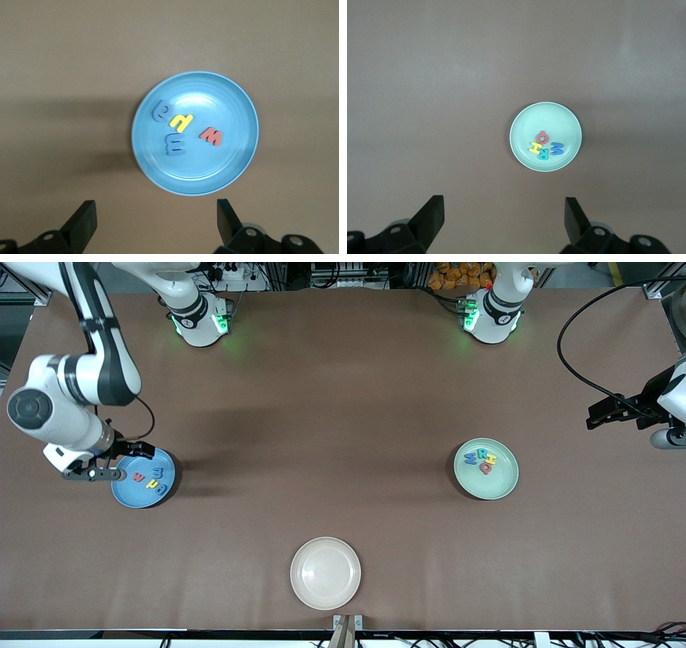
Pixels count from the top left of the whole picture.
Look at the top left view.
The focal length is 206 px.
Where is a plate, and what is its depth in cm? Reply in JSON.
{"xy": [232, 159], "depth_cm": 34.2}
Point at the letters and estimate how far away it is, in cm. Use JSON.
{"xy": [183, 121], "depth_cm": 31.9}
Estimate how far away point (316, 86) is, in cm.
34.3
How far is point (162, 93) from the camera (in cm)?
30.8
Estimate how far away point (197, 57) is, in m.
0.31
